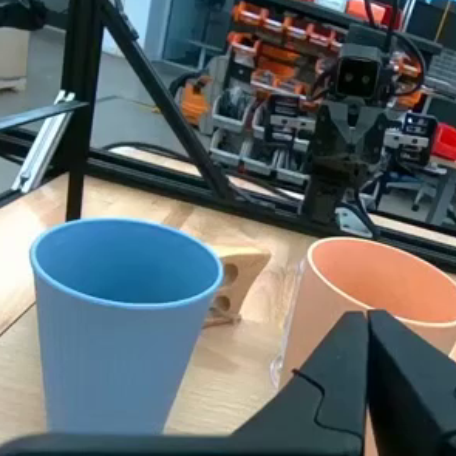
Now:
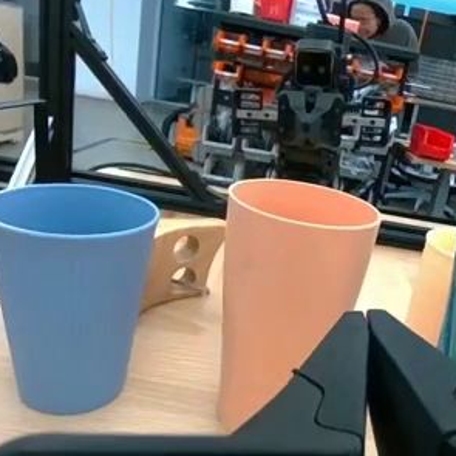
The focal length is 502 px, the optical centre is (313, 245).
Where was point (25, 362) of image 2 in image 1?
[64, 418]
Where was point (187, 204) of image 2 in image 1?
[207, 199]
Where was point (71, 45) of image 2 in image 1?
[101, 18]
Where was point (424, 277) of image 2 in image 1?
out of view
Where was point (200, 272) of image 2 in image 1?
[235, 300]
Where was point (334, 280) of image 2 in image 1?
hidden
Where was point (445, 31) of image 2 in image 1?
out of view
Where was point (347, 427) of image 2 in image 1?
on the gripper
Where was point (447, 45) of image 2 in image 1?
out of view
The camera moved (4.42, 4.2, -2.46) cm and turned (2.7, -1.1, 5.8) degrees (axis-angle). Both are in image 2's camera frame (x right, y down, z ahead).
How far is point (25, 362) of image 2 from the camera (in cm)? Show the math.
Same point in image 1: (64, 418)
Lens distortion: small
Without the rotation = (64, 418) rotated by (-2.7, 1.1, -5.8) degrees = (91, 467)
Disparity in y = 467 - 362 = 105 px
Pixels from centre = 467 - 245 = 222 px
Depth = (focal length * move down - pixels from centre * move ahead) / disparity = (502 * 4.2 - 222 * (-2.46)) / 105 = (2108.4 - (-546.12)) / 105 = 2654.52 / 105 = 25.3 cm
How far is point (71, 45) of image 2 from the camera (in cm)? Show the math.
Same point in image 1: (101, 18)
Lens distortion: small
Without the rotation = (101, 18) rotated by (-2.7, 1.1, -5.8) degrees = (96, 69)
Disparity in x = 96 - 71 = 25 px
Pixels from centre = 96 - 313 = -217 px
Depth = (focal length * move right - pixels from centre * move ahead) / disparity = (502 * 4.42 - (-217) * (-2.46)) / 25 = (2218.84 - 533.82) / 25 = 1685.02 / 25 = 67.4 cm
